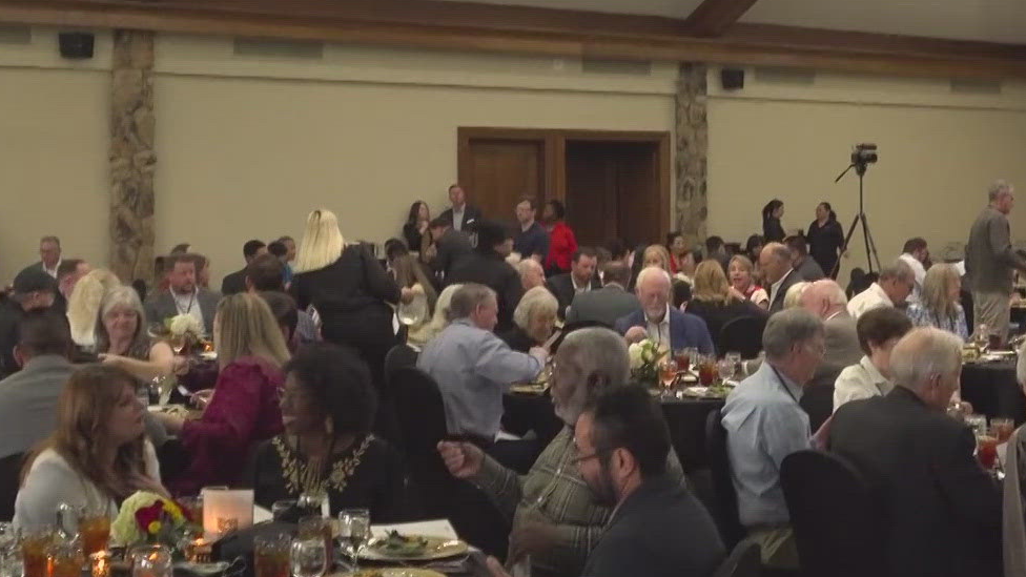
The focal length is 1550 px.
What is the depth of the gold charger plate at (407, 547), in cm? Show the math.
Edges: (361, 547), (469, 547)
Physical size ≈ 25.1 cm
Apparent size = 469 - 361 = 108 px
Depth = focal length × physical size / apparent size = 1550 × 25.1 / 108 = 360.2 cm
